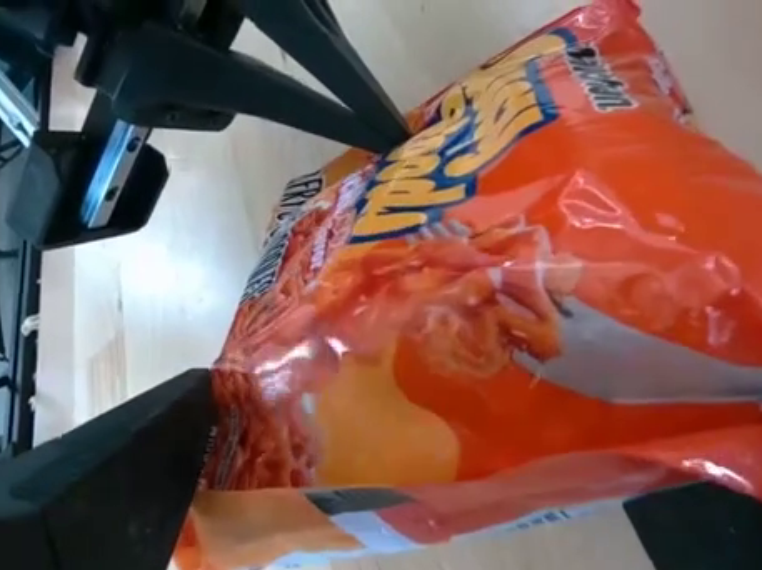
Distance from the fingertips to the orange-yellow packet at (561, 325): 41 millimeters.
